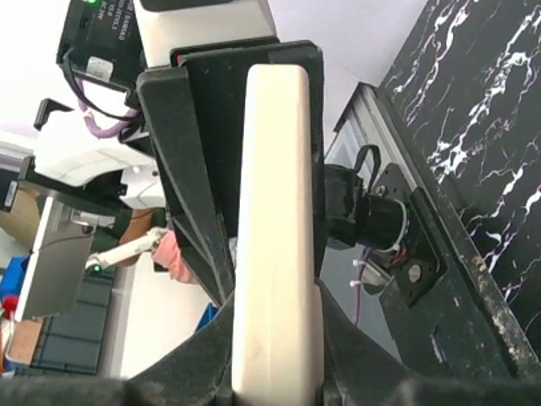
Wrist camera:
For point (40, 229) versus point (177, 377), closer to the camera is point (177, 377).
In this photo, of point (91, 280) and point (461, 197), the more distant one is point (91, 280).
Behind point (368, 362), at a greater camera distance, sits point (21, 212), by 117.8 inches.
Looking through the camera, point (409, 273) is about 23.0 inches away.
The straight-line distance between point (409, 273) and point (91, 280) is 98.0 inches.
